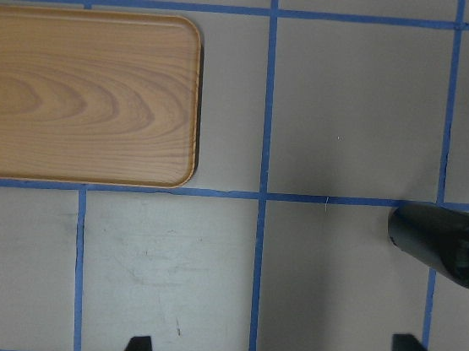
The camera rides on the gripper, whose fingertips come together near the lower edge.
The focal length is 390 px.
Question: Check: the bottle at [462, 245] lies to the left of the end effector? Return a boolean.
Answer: False

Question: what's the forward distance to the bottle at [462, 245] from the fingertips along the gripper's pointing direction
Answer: Roughly 0.205 m.

